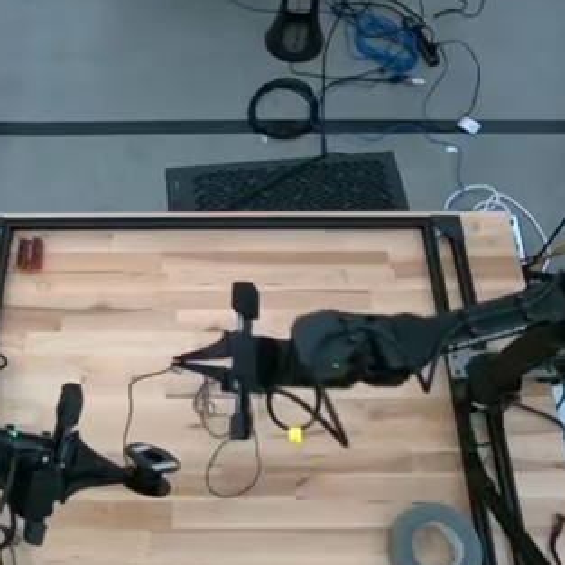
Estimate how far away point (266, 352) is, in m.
0.626
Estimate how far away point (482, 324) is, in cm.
63.5
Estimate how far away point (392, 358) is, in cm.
63.3
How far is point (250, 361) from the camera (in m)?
0.606
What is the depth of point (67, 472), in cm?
66.2
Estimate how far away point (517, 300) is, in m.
0.636
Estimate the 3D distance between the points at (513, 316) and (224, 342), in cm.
32.0
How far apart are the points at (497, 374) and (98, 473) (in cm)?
60.8
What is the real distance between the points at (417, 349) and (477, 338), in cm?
6.8
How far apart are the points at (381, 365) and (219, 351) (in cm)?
18.4
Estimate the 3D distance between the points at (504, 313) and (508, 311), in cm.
0.4
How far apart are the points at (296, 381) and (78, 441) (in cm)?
25.6
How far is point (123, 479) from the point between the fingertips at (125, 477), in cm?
0.6
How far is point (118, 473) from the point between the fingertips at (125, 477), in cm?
1.5
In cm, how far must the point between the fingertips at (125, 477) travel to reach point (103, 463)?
3.2
